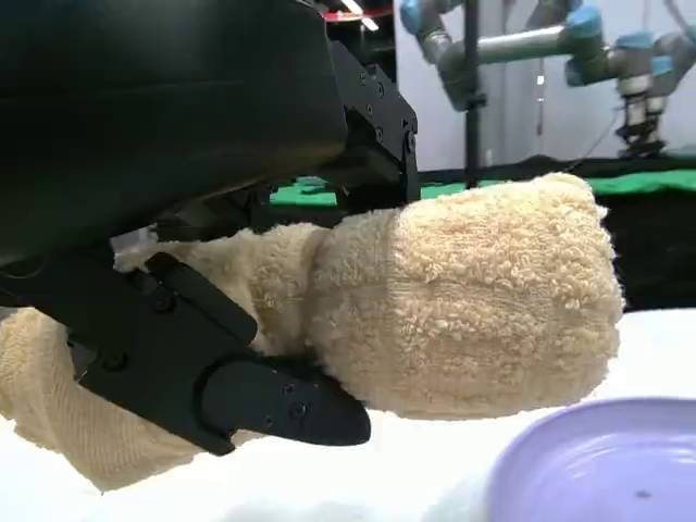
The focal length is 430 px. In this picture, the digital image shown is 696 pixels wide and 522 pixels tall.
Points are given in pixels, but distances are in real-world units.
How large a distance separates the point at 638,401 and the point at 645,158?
1.019 m

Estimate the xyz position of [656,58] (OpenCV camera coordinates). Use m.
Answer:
(0.745, -0.506, 1.042)

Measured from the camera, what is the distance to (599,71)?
997 millimetres

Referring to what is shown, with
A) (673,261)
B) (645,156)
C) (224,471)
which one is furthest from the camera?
(645,156)

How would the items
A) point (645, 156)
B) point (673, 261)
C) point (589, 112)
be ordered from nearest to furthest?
point (673, 261) → point (645, 156) → point (589, 112)

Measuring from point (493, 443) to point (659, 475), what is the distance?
8.0 cm

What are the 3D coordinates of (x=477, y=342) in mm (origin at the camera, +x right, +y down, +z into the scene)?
(29, 19, 100)

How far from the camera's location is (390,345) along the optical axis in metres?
0.103

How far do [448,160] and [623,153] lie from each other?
736 millimetres

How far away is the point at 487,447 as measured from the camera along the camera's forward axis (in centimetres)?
24.6

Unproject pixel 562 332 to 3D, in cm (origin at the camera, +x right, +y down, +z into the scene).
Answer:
(4.8, 1.6, 9.8)

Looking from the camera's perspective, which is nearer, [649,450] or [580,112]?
[649,450]

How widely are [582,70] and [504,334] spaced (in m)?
1.155

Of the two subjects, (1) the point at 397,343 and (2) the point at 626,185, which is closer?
(1) the point at 397,343

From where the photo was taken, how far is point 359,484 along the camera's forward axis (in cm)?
22.7

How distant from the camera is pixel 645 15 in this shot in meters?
1.434

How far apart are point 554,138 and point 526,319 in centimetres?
182.6

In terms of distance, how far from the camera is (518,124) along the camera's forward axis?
1670 mm

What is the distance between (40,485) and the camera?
0.250 metres

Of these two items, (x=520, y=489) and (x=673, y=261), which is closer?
(x=520, y=489)

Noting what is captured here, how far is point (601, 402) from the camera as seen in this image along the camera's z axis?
0.228 metres

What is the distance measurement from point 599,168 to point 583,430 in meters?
0.876

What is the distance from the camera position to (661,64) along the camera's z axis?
1.046m
